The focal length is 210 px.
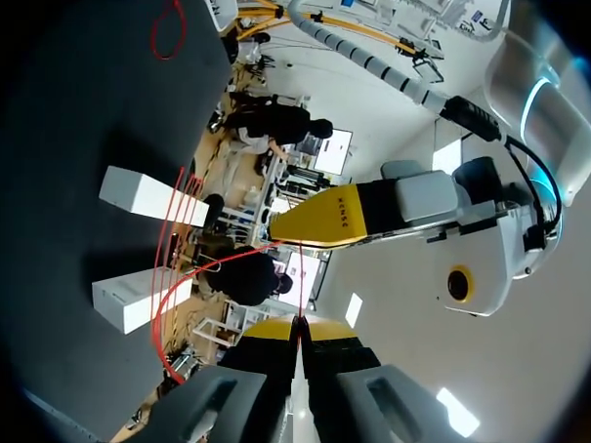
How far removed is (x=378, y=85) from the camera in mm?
2136

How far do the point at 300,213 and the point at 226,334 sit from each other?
16.406 feet

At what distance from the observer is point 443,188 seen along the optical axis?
81mm

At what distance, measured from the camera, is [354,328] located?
3.29 metres

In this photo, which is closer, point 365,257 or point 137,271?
point 137,271

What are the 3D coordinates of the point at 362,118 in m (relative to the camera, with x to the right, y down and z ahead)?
(1.134, -1.764, 3.062)

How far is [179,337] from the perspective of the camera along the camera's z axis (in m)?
2.13

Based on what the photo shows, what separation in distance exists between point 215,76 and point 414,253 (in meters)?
2.67

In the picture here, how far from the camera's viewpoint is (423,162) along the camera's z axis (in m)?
2.56

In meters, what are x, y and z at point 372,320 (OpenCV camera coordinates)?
(1.185, 1.523, 2.750)

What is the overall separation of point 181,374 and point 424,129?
193.56 inches

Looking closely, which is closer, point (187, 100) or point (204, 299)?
point (187, 100)

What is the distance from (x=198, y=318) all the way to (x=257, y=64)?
148.44 inches

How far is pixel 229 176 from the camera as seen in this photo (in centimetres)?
268.0

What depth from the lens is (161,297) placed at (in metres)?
0.36

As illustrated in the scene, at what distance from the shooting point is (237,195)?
341.3cm

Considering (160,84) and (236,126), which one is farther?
(236,126)
